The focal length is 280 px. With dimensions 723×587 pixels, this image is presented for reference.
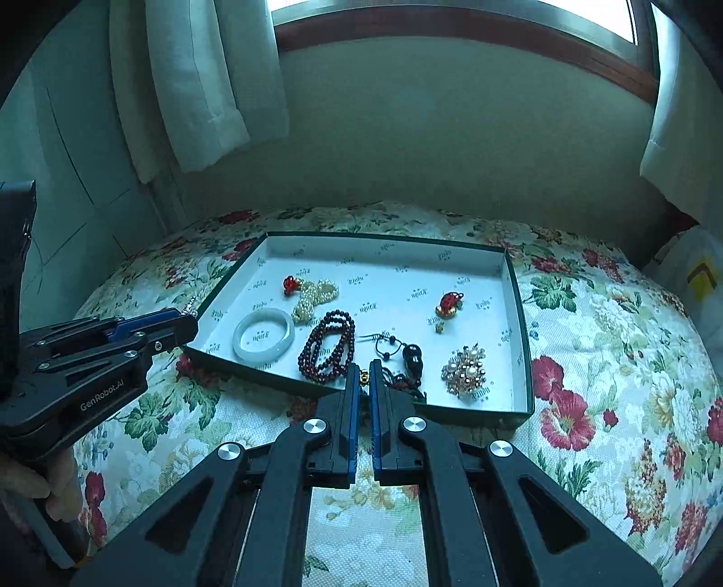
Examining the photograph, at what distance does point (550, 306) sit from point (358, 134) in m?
0.450

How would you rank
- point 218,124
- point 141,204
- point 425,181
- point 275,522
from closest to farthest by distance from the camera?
1. point 275,522
2. point 218,124
3. point 425,181
4. point 141,204

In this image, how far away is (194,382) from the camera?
24.1 cm

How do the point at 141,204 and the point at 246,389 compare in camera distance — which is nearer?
the point at 246,389

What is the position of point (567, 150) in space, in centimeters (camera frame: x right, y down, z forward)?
(40.2, -30.2, 37.8)

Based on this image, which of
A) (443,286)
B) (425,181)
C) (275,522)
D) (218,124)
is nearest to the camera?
(275,522)

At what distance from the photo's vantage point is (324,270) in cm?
35.1

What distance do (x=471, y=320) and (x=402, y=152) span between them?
37.5 cm

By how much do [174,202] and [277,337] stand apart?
71.6 centimetres

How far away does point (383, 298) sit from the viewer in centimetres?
30.6

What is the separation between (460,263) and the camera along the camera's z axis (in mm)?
330

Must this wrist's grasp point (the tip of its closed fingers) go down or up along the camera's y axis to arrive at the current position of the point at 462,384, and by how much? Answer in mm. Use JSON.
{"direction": "down", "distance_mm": 31}

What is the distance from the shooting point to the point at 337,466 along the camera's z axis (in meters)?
0.067

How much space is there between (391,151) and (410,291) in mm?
330

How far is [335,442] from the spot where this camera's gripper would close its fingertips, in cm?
5.5

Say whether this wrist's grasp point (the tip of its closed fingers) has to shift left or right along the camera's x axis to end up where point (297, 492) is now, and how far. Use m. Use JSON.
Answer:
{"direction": "left", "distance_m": 0.017}

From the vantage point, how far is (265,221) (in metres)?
0.526

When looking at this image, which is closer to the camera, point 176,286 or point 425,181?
point 176,286

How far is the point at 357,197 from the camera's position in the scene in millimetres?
549

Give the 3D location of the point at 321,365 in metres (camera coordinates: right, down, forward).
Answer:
(-0.039, 0.056, 0.238)

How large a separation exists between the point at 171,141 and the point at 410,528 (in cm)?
59.9

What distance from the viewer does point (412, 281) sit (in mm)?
322

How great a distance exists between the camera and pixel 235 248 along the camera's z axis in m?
0.458

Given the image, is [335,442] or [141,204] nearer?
[335,442]

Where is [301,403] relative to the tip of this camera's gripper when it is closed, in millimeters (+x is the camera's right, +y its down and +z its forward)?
(-56, 51, 94)

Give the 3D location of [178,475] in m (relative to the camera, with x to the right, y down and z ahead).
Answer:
(-0.166, 0.154, 0.167)

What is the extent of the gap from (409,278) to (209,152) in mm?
377
